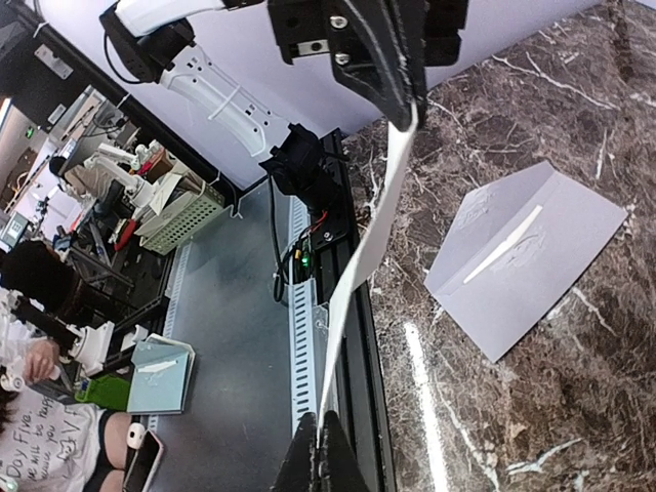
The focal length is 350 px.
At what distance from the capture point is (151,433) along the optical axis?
54.0 centimetres

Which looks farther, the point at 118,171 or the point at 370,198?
the point at 118,171

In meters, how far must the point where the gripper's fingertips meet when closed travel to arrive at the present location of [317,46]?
0.176

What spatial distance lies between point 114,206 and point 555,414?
3.597 metres

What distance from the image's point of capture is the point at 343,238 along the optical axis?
20.47 inches

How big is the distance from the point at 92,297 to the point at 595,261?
3034 mm

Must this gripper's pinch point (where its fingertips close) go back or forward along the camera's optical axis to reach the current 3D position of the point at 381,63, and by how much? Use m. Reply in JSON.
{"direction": "forward", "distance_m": 0.018}

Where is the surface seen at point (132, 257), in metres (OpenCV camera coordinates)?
(-2.023, 0.119, 3.469)

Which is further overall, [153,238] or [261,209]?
[153,238]

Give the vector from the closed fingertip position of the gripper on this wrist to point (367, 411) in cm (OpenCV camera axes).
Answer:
(5.3, 12.7, 25.8)

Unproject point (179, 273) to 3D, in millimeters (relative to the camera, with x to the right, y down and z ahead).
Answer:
(-339, 64, 815)

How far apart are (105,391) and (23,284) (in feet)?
3.107

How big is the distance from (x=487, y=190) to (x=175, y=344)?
572 mm

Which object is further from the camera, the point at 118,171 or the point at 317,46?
the point at 118,171

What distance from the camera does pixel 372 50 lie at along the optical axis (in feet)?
0.376

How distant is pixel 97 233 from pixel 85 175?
25.21 inches

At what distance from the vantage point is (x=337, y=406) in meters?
0.373

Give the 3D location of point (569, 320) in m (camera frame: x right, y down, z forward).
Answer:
(0.237, 0.069, 0.269)

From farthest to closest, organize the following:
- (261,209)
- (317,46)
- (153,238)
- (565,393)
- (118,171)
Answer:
(118,171)
(153,238)
(261,209)
(565,393)
(317,46)

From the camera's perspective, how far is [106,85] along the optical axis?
0.576 metres

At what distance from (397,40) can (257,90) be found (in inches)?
23.64

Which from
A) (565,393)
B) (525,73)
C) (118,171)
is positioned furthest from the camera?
(118,171)

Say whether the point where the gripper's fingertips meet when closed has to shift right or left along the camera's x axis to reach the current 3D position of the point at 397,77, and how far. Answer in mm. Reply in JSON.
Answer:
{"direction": "right", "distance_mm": 26}

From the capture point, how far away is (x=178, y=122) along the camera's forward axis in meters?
0.680

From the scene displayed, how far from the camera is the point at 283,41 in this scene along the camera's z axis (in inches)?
6.35

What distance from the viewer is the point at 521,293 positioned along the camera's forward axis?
12.32 inches

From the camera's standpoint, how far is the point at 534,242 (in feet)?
1.085
